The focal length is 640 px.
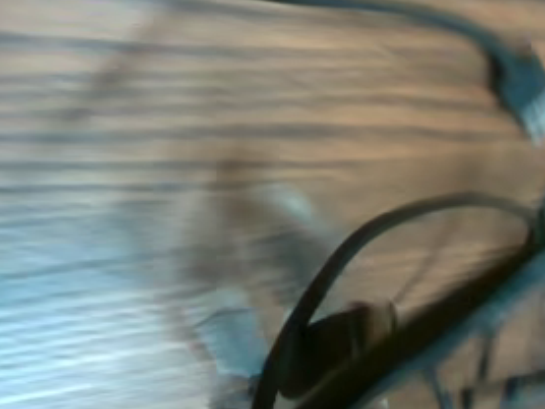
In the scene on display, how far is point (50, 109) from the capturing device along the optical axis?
0.491 ft

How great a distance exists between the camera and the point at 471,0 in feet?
0.603

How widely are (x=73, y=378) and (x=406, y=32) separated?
0.136 meters

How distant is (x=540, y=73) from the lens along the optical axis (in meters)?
0.206

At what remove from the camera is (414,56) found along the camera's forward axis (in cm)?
18.4

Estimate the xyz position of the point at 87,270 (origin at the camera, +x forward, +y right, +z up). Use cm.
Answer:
(17.1, -4.9, -1.8)

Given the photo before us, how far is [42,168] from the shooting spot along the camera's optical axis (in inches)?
6.09

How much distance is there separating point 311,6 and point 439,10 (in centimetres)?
4.0

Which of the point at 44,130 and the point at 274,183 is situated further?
the point at 274,183

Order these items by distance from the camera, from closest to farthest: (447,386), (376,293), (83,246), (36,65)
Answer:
(36,65)
(83,246)
(376,293)
(447,386)

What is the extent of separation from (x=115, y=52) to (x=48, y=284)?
63 millimetres

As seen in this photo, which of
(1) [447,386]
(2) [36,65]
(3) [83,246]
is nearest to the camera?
(2) [36,65]

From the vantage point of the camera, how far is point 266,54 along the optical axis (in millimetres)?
166

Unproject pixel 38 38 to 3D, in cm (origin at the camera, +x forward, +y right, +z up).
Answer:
(14.3, -5.2, 3.7)

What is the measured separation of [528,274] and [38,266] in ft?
0.589

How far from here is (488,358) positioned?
25.9cm

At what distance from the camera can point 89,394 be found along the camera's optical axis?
0.615ft

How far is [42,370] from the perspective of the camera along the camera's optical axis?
178 millimetres

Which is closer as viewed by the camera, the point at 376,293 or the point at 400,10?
the point at 400,10

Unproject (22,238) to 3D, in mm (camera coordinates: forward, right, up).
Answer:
(160, -62, -9)

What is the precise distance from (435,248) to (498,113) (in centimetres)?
5.0

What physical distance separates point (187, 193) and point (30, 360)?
0.208ft

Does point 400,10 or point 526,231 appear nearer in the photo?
point 400,10
